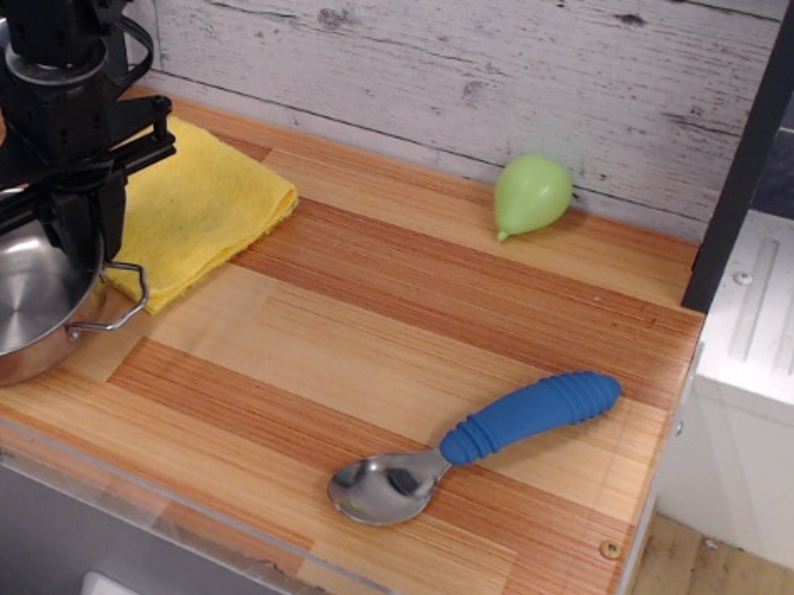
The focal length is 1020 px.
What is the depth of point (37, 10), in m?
0.385
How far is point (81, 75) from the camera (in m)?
0.399
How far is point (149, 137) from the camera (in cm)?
47.5
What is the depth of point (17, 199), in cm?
44.3
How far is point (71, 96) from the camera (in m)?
0.414
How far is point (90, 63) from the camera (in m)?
0.405
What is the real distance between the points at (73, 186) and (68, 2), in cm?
9.5
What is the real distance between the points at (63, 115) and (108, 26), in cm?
4.2
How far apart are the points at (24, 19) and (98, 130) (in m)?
0.061
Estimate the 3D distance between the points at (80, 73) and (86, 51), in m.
0.010
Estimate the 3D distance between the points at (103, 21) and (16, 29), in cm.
3.4
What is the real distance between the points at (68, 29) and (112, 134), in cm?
6.7
